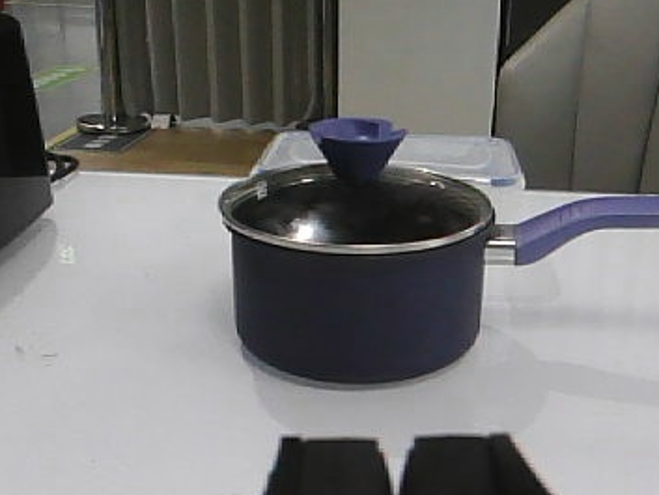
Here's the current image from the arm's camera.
How far into the scene is the point at <49, 282>, counting from the camera?
about 686mm
How far is the point at <583, 73> from where the picture was taken?
about 1573mm
What depth would a depth sensor at the camera report for the point at <266, 428>?
about 502mm
